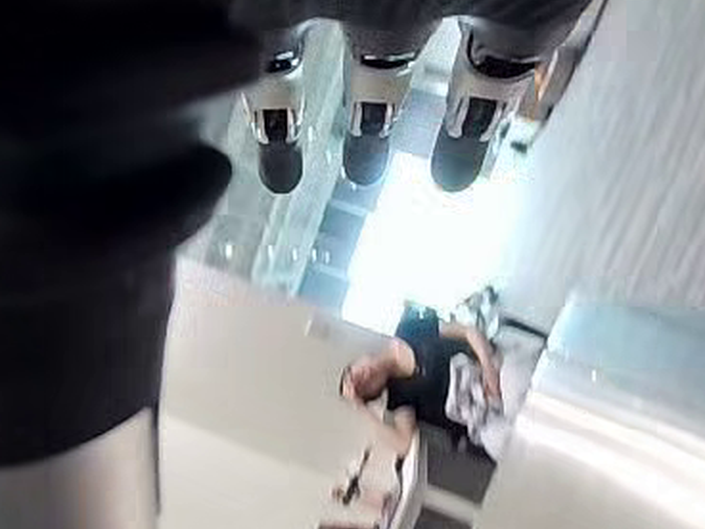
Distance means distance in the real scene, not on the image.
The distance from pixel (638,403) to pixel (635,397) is 1.0 cm.
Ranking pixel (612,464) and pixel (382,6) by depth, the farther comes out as pixel (612,464).
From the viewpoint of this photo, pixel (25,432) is 6.0 cm away.
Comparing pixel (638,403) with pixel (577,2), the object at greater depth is pixel (638,403).
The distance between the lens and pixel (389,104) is 17.0 cm.
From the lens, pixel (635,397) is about 31.5 cm away.
